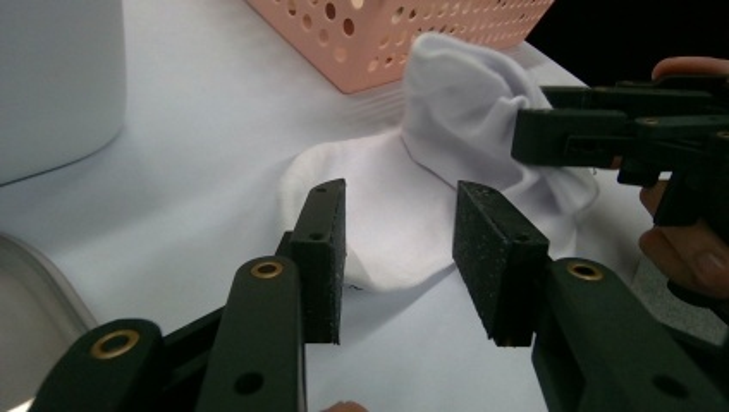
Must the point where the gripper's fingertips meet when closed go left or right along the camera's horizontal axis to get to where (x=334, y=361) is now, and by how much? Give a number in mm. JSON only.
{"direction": "left", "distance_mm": 20}

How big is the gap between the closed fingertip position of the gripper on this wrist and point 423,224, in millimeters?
74

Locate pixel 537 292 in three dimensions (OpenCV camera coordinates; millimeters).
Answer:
(35, 17, 75)

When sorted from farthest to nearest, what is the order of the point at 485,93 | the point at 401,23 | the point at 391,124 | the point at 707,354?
the point at 391,124 > the point at 401,23 > the point at 485,93 > the point at 707,354

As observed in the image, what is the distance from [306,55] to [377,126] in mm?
65

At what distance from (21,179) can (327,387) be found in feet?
0.416

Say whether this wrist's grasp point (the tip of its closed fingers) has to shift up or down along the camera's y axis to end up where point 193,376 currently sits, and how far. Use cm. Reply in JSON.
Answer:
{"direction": "down", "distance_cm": 1.9}

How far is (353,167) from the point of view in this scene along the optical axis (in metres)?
0.189

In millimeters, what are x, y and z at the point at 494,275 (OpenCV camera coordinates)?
(27, 15, 79)

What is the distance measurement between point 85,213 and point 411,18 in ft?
0.593

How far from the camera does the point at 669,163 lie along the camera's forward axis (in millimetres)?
140

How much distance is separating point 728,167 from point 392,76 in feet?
0.573

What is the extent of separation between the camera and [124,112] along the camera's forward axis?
0.482 feet

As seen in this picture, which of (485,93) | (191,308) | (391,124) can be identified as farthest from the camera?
(391,124)

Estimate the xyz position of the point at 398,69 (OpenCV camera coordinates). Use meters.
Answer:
(0.022, -0.089, 0.243)

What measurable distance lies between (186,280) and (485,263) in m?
0.100

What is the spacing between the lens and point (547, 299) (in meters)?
0.070

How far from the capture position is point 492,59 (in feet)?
0.525

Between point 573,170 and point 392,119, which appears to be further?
point 392,119

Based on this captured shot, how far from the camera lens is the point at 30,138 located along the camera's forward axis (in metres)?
0.117

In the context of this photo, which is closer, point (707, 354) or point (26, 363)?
point (707, 354)

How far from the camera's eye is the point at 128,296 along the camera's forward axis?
0.118 m

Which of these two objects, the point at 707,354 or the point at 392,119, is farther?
the point at 392,119

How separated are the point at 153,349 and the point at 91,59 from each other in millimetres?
104

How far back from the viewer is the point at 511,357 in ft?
0.515

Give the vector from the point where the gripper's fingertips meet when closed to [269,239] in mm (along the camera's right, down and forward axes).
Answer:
(-48, 6, 36)

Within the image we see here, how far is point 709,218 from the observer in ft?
0.528
